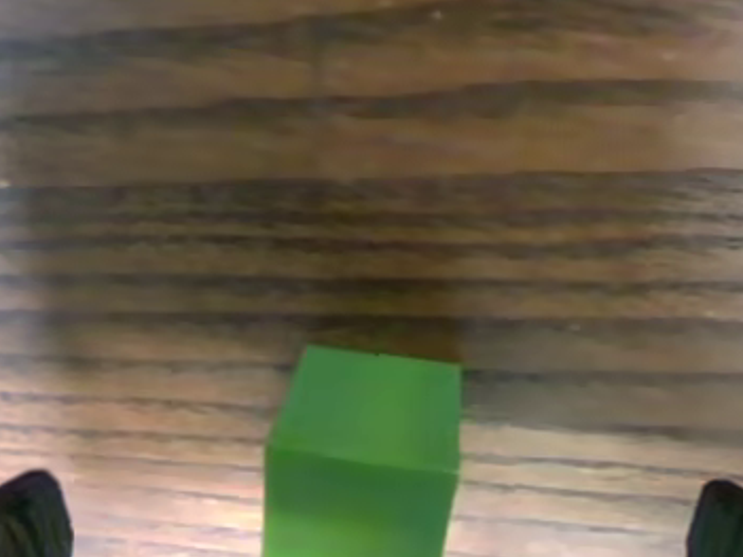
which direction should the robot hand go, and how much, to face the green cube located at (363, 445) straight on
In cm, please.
Left 0.2 cm and up 1.2 cm
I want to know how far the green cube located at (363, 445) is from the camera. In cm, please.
9.4 cm
